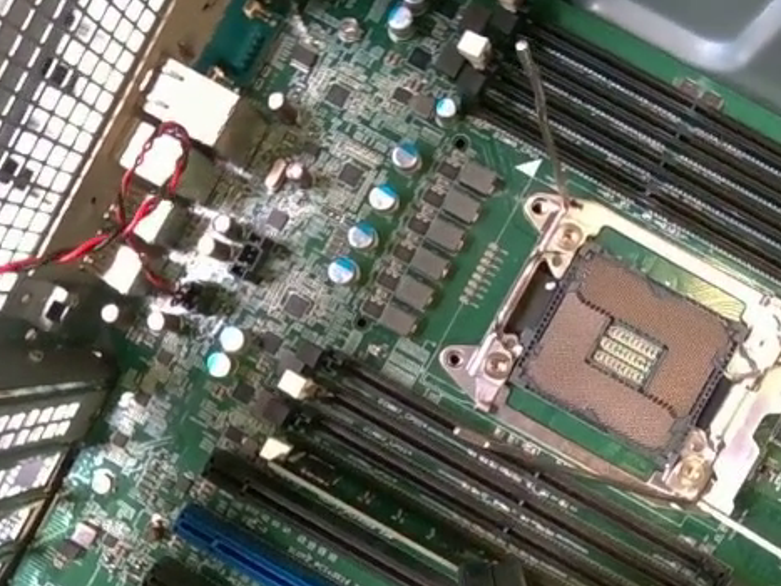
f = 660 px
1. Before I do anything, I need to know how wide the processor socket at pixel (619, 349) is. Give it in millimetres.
~87 millimetres
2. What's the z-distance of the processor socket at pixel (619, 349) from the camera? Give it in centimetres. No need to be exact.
~21 centimetres
